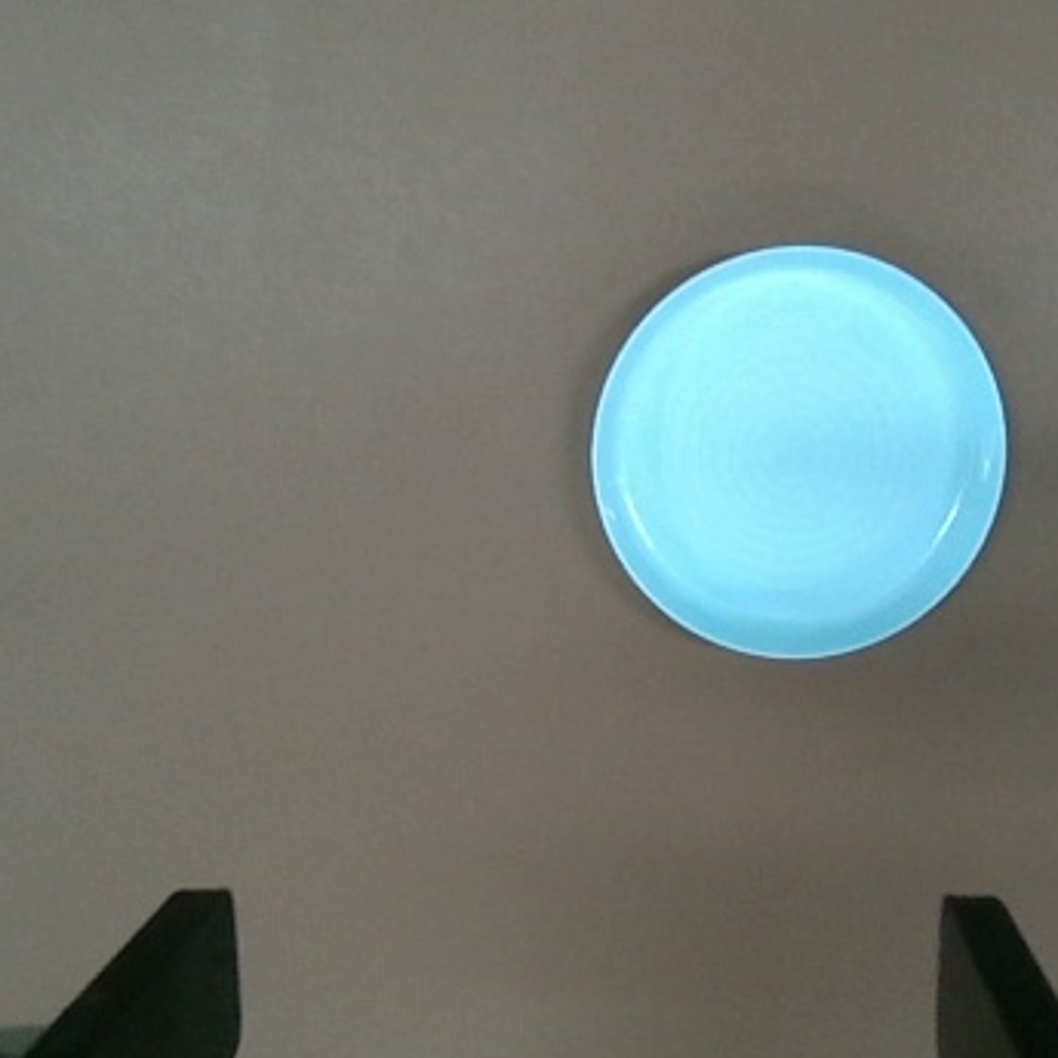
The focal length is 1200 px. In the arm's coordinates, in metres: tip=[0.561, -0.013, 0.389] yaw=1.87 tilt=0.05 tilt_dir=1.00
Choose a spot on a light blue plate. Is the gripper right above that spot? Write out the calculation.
Light blue plate: at (798, 444)
Spot straight below the gripper: (613, 546)
Offset right in the picture ≈ 0.085 m
Offset up in the picture ≈ 0.043 m
Picture right, in the arm's axes = (cos(yaw), sin(yaw)) = (cos(1.87), sin(1.87)) = (-0.295, 0.956)
Picture up, in the arm's axes = (-sin(yaw), cos(yaw)) = (-0.956, -0.295)
Move = offset right × picture right + offset up × picture up = 0.085 × (-0.295, 0.956) + 0.043 × (-0.956, -0.295) = (-0.066, 0.069) m
Target = tip + move = (0.561, -0.013) + (-0.066, 0.069) = (0.495, 0.056) m
Distance to move = √((-0.066)² + 0.069²) = 0.095 m
Lined up (within 0.02 m)? 0.095 ≥ 0.02, so no
